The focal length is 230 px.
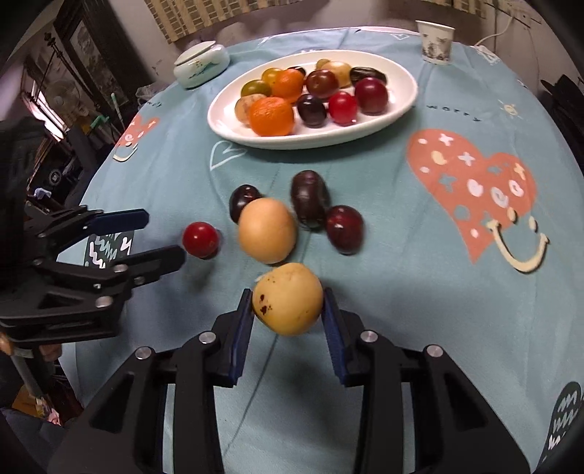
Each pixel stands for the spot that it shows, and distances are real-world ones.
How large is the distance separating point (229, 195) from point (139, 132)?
0.356m

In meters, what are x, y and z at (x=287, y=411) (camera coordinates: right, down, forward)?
(-0.001, 0.114, 0.116)

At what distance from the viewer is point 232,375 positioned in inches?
2.42

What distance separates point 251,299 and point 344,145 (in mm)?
163

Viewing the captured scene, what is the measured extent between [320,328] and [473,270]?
0.120 metres

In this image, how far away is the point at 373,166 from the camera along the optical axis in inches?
6.95

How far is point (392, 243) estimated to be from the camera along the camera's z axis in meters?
0.148

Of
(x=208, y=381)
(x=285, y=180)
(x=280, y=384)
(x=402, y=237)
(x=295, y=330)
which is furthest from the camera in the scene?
(x=285, y=180)

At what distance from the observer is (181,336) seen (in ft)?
0.510

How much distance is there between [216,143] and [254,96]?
0.234 ft

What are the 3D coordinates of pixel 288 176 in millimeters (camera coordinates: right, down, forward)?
(-1, -55, 193)

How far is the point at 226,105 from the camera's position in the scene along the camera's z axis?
0.257 meters

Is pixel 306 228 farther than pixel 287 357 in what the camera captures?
Yes

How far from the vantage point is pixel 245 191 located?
173 millimetres

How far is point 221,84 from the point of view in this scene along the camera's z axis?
34.6 centimetres

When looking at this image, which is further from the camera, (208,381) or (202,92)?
(202,92)

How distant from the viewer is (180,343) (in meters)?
0.153
